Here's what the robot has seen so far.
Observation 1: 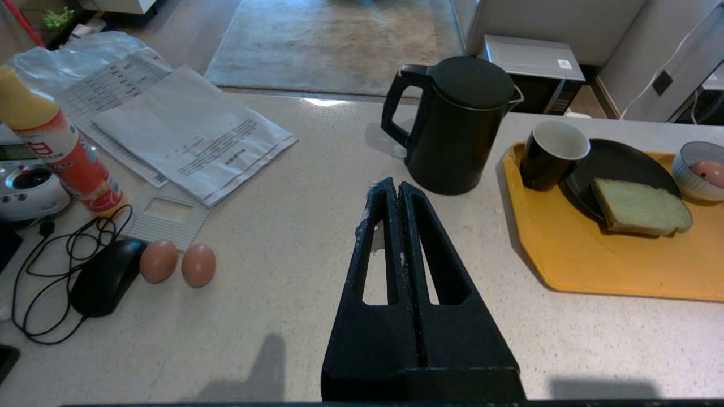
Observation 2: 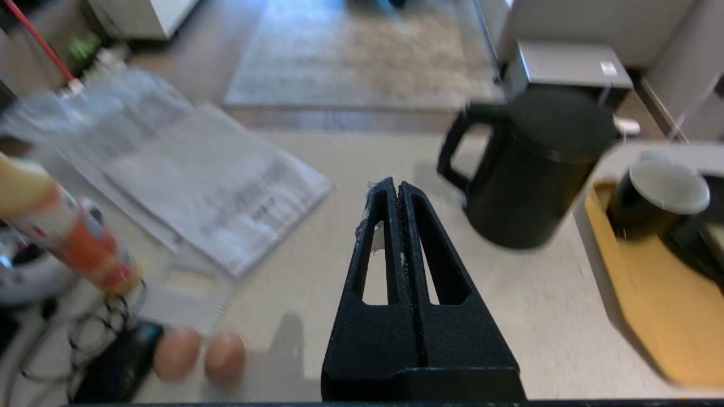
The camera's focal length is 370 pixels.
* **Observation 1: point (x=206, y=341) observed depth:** 18.6 in
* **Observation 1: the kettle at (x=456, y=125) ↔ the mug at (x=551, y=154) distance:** 7.0 in
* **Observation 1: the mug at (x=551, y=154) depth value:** 22.7 in
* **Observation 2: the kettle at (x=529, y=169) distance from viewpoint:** 16.3 in
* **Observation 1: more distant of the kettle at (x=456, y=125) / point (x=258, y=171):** point (x=258, y=171)
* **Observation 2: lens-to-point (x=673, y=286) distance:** 19.1 in
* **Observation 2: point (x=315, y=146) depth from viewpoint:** 25.7 in
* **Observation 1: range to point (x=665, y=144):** 28.8 in
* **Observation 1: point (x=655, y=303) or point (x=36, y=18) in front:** point (x=655, y=303)
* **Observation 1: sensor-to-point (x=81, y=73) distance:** 27.0 in
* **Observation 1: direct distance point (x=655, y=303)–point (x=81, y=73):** 42.1 in
